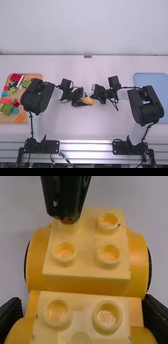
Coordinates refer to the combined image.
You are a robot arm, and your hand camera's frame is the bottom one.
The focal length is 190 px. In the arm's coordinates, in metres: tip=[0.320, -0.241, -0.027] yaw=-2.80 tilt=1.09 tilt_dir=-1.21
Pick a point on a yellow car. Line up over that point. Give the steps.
Yellow car: pixel (85, 277)
Where the gripper would land: (80, 306)
Gap right in the picture ≈ 0.003 m
Gap up in the picture ≈ 0.001 m
Picture right, in the arm's axes = (cos(yaw), sin(yaw)) = (cos(-2.80), sin(-2.80)) = (-0.942, -0.335)
Picture up, in the arm's axes = (-sin(yaw), cos(yaw)) = (0.335, -0.942)
Move = gap right × picture right + gap up × picture up = 0.003 × (-0.942, -0.335) + 0.001 × (0.335, -0.942) = (-0.002, -0.002) m
New position = tip + move = (0.320, -0.241) + (-0.002, -0.002) = (0.318, -0.243) m
Length of the move = √((-0.002)² + (-0.002)²) = 0.003 m
Lined up before moving (within 0.02 m)? 0.003 < 0.02, so yes
